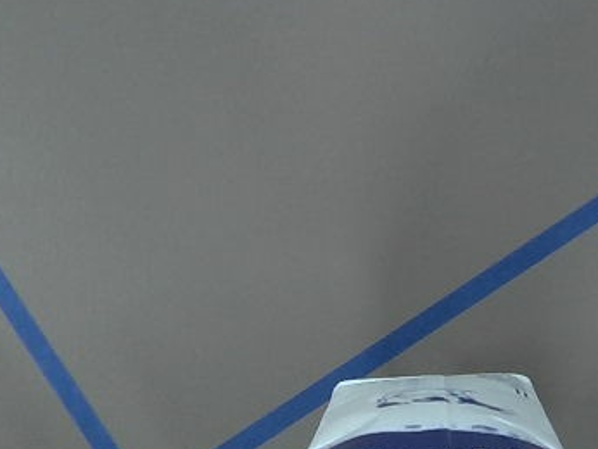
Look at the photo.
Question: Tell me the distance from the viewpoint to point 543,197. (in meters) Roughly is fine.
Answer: 0.34

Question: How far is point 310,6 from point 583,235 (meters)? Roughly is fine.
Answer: 0.16

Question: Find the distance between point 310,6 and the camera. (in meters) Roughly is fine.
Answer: 0.36

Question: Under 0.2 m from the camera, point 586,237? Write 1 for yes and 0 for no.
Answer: 0

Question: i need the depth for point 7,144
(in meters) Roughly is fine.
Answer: 0.38

